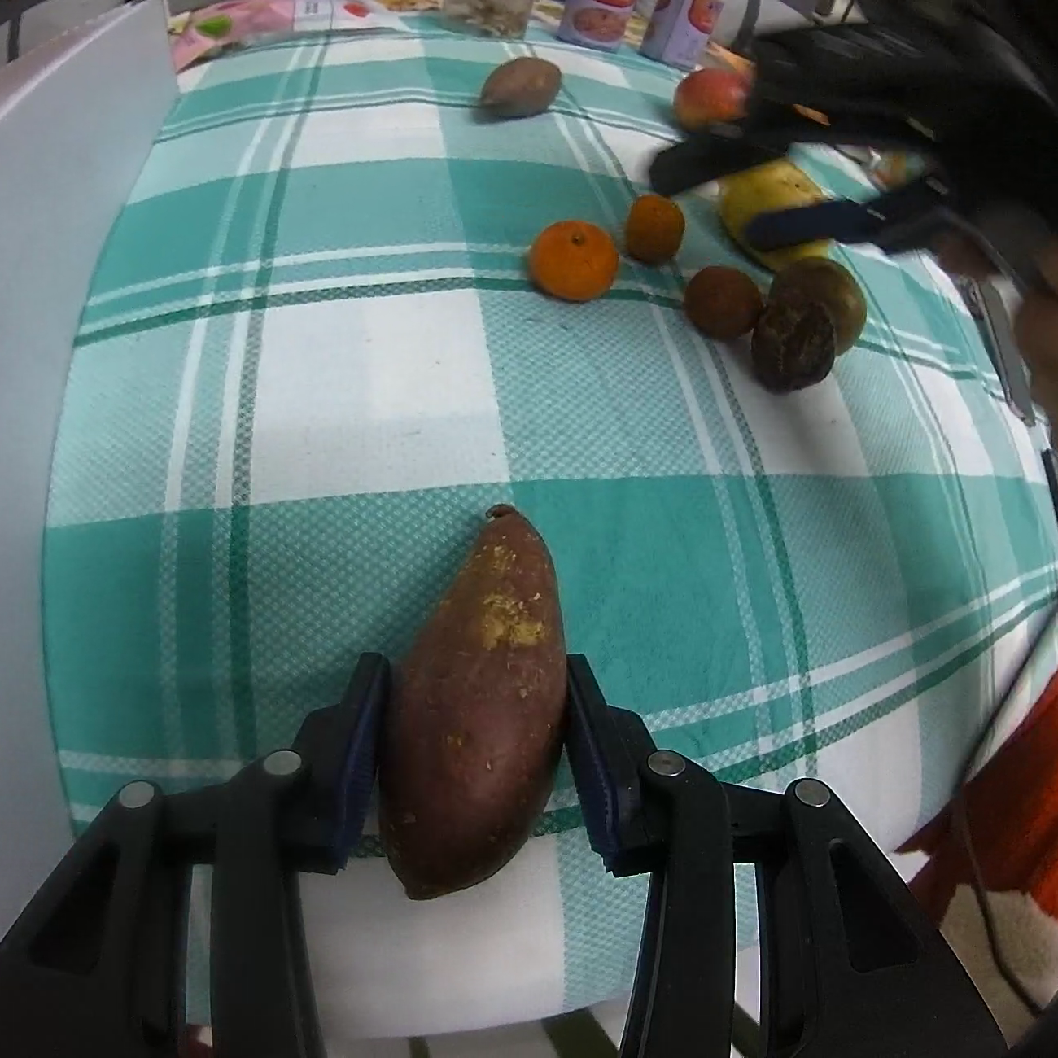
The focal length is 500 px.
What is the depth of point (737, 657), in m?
0.14
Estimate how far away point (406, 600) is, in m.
0.13
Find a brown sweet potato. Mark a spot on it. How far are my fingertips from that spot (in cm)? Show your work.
Where the fingertips would meet: at (468, 669), depth ≈ 13.1 cm
Brown sweet potato: at (476, 717), depth ≈ 8.9 cm
Ahead = object depth - fingertip depth = 8.9 - 13.1 = -4.2 cm
Right of the fingertips ≈ 0.1 cm
Down from the fingertips ≈ -0.2 cm
Distance = √(ahead² + right² + down²) = √((-4.2)² + 0.1² + (-0.2)²) = 4.2 cm
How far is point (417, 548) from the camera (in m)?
0.14
